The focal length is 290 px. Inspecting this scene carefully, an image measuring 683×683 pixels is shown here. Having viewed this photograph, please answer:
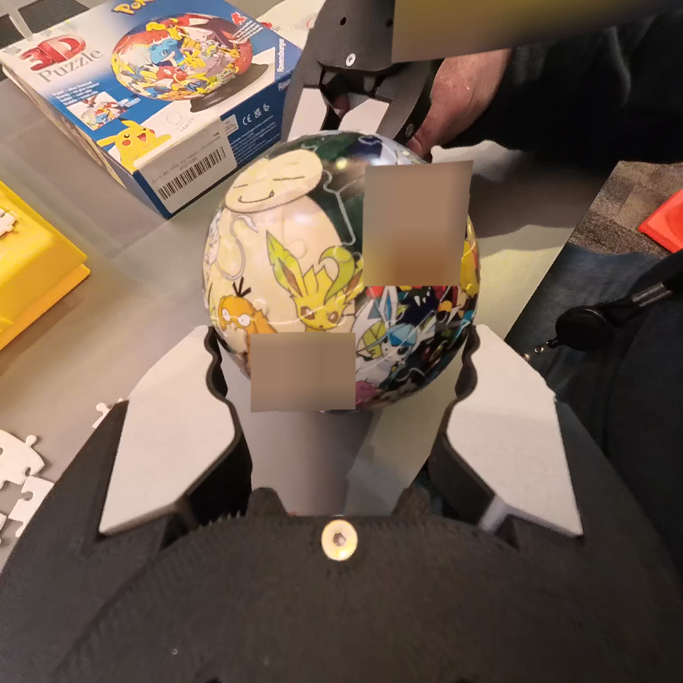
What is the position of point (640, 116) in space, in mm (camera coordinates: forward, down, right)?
(220, -173, 230)

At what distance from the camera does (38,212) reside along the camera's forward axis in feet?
0.849

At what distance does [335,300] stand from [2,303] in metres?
0.253

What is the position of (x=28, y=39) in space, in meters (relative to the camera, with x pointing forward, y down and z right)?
(0.258, -0.271, -0.281)

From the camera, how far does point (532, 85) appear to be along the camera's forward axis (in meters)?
0.205

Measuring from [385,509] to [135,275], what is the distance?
262 millimetres

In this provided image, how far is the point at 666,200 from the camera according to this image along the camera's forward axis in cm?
118.1

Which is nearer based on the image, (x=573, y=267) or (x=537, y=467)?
(x=537, y=467)

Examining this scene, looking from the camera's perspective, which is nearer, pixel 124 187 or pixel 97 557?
pixel 97 557

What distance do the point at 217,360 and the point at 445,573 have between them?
0.279 ft

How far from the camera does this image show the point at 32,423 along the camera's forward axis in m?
0.197

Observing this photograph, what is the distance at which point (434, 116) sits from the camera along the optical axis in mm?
187

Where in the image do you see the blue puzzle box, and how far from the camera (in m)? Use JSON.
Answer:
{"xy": [166, 111], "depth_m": 0.236}

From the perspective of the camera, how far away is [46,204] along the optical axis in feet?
0.860

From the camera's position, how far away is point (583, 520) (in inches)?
2.17

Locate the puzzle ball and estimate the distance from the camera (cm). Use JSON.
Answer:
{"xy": [295, 258], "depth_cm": 9.1}

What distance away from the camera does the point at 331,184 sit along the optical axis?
91 millimetres

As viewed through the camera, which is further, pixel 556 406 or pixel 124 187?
pixel 124 187

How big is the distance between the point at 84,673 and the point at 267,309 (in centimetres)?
7.9
